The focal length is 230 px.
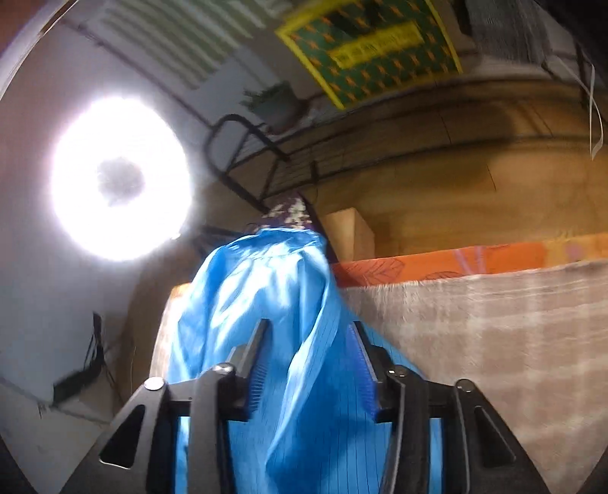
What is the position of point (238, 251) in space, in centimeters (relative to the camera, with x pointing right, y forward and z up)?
(-8.5, 29.0, 1.4)

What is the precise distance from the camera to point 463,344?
11.3 cm

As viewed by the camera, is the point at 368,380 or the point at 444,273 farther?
the point at 444,273

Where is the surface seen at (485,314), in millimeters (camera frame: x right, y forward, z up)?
(111, 111, -32)

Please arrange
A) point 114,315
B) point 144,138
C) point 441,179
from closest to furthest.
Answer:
point 144,138
point 441,179
point 114,315

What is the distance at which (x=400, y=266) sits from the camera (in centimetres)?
16.5

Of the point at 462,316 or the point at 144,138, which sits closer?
the point at 462,316

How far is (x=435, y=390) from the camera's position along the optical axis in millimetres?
63

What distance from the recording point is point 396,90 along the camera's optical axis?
1.277ft

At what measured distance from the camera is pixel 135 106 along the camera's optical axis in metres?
0.22

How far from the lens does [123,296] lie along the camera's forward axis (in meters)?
1.84

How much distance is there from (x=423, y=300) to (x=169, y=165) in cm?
39.2

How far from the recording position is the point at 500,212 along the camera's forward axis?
0.37 meters

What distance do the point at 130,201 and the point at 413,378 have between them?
0.46 metres

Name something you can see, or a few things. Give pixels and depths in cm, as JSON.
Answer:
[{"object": "bright lamp", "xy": [121, 178], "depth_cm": 29.0}, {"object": "grey-beige blanket", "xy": [494, 334], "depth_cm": 10.1}]

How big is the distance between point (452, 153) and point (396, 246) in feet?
1.07

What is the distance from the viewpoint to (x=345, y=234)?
46.9 centimetres

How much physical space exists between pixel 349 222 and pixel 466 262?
35.4cm
